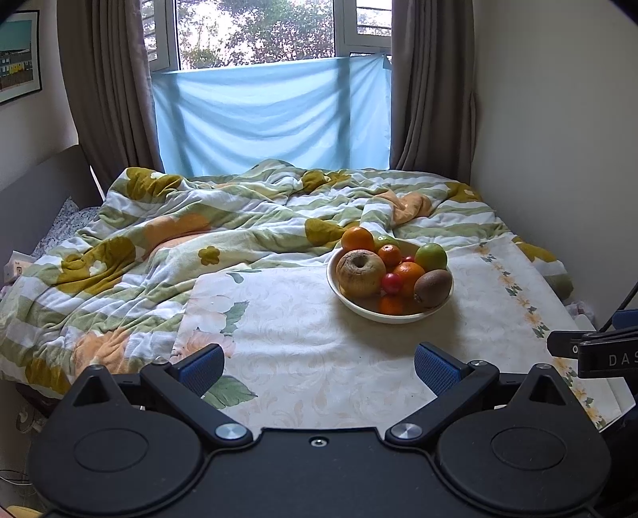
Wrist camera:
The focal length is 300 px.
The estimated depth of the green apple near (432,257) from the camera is 43cm.
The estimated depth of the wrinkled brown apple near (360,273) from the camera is 40cm.
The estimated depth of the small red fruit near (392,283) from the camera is 39cm.
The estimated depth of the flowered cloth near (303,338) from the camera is 39cm.
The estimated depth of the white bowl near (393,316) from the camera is 37cm.
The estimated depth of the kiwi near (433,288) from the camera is 37cm.
